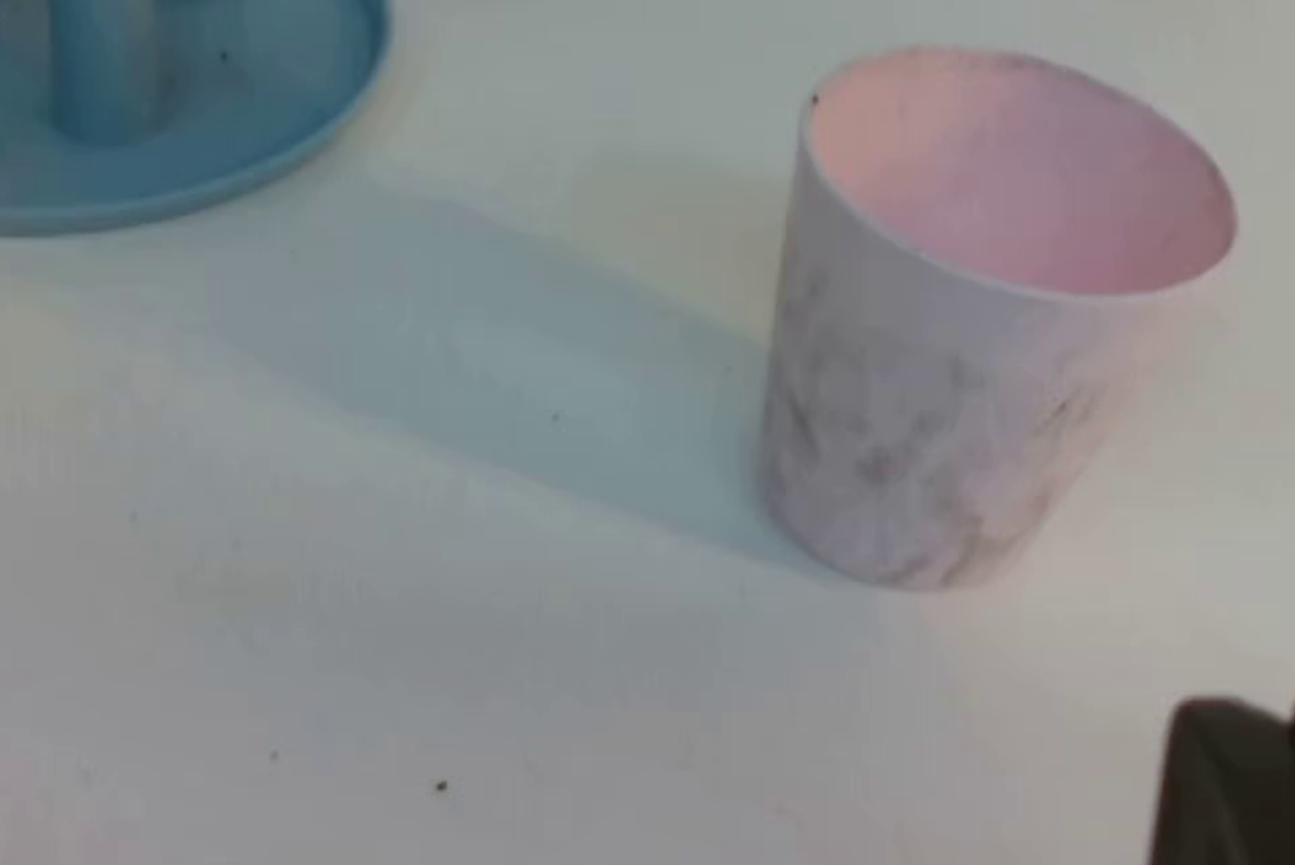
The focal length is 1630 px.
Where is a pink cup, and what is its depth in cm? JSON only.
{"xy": [1002, 225], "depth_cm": 35.1}
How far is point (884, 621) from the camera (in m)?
0.335
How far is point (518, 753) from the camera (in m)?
0.296
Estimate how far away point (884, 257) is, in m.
0.277
